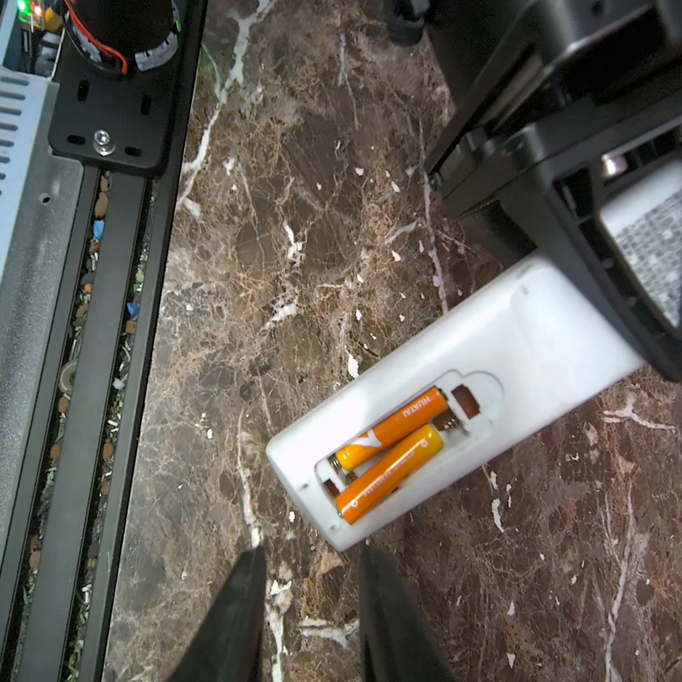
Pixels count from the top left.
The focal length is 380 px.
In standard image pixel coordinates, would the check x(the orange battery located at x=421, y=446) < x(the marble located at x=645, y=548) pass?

Yes

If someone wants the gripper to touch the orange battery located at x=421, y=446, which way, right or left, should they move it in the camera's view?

Right

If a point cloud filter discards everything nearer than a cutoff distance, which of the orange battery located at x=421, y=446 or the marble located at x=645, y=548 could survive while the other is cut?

The marble

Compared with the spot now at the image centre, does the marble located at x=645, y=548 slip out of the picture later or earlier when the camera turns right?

Later

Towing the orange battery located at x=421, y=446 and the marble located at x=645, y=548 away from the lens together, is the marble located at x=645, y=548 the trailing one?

No

